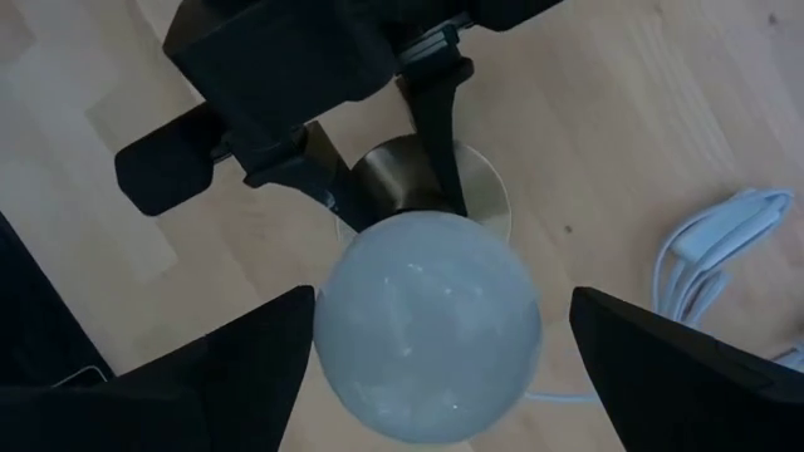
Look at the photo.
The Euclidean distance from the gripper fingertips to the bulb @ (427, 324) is 1 centimeter.
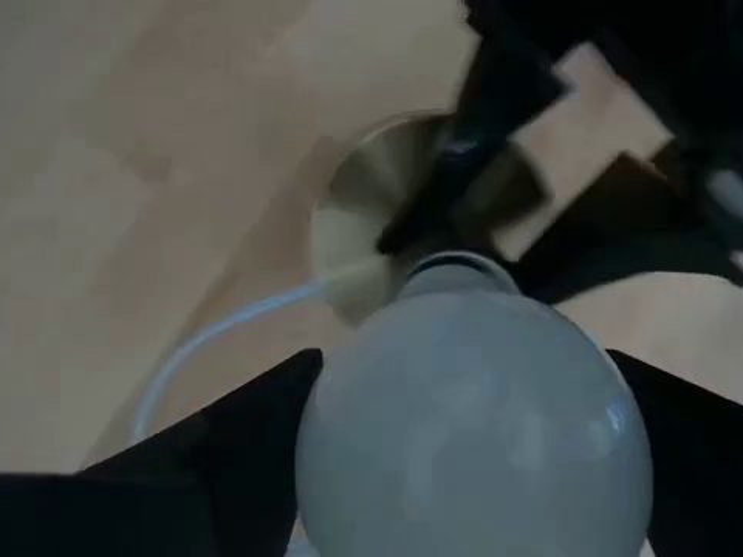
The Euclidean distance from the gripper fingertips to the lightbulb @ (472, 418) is 4 centimeters.
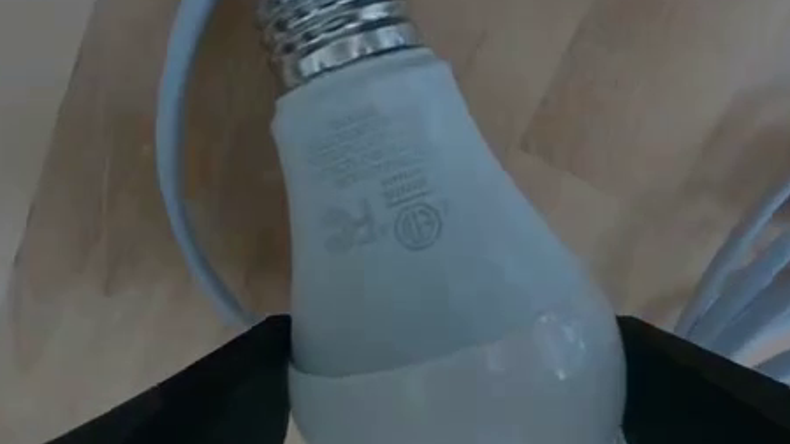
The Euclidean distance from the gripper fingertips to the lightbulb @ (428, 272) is 3 centimeters.
